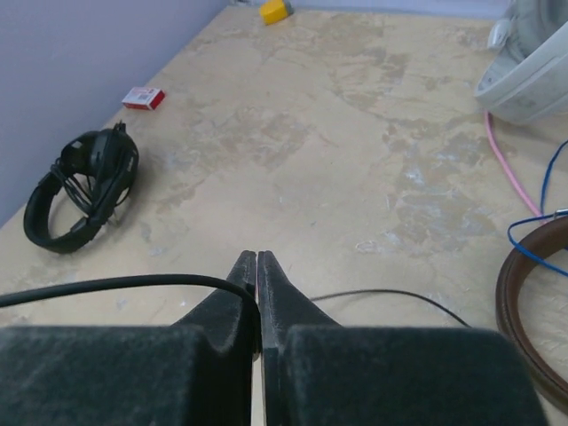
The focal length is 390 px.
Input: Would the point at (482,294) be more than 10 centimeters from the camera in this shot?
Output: yes
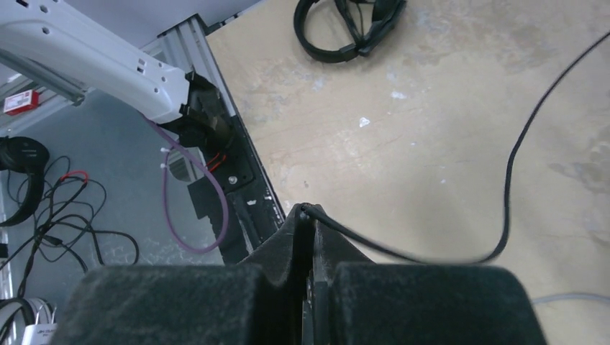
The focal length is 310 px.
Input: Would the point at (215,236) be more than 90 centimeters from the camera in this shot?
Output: no
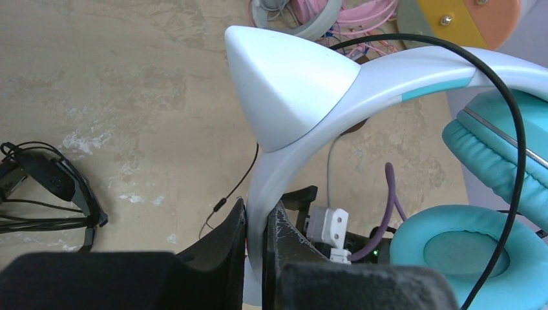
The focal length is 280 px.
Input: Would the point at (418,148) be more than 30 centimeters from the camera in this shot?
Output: yes
